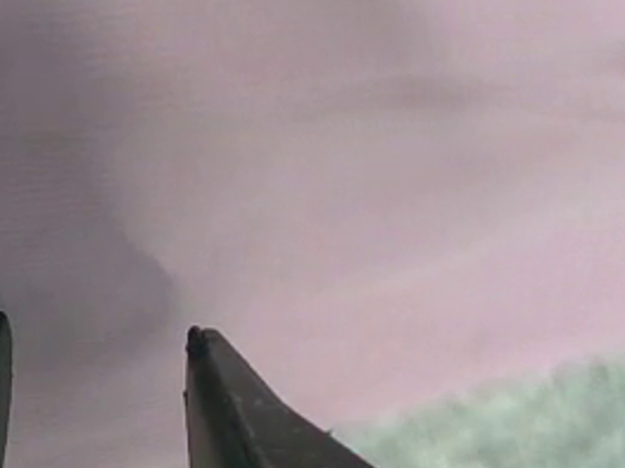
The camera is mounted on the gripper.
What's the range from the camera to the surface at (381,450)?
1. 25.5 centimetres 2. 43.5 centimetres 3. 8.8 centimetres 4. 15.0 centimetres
1
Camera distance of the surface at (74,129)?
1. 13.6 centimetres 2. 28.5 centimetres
1
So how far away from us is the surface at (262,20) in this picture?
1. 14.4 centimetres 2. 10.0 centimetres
1
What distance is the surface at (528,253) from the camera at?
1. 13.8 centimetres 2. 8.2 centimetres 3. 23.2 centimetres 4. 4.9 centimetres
3
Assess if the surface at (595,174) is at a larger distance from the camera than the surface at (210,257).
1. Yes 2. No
1
